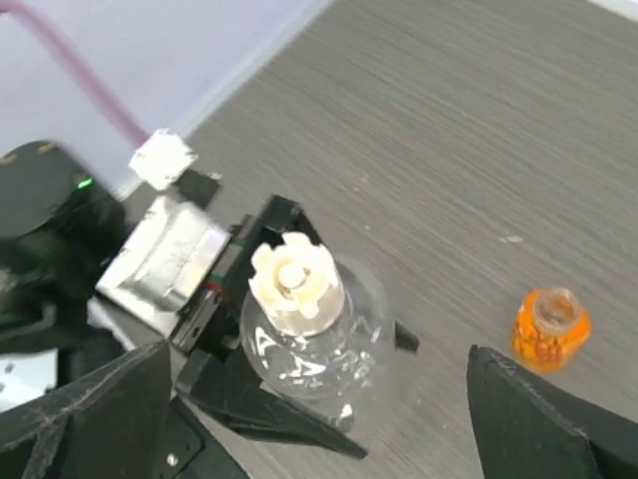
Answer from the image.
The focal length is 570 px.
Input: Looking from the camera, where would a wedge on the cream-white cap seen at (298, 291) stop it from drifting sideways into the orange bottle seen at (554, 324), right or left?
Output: Right.
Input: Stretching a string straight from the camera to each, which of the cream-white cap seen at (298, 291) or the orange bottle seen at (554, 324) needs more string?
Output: The orange bottle.
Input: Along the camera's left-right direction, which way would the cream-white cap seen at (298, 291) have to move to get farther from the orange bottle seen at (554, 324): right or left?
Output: Left.
